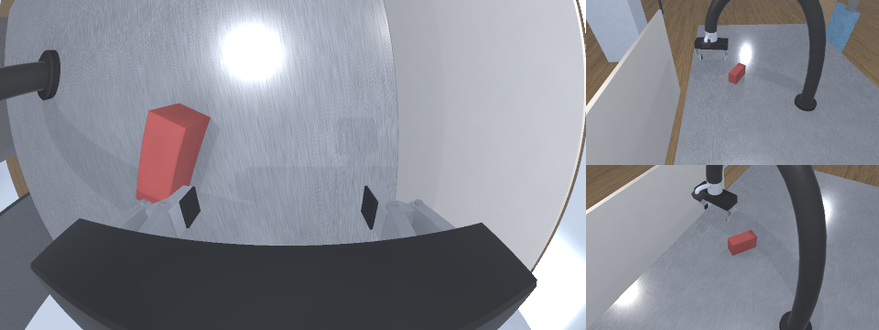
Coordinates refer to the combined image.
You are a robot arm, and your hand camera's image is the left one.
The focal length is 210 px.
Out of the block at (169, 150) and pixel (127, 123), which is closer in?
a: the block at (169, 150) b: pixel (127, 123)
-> a
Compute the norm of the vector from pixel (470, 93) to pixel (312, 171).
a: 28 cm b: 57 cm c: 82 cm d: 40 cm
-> d
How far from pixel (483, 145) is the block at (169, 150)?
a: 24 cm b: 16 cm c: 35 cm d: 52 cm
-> d
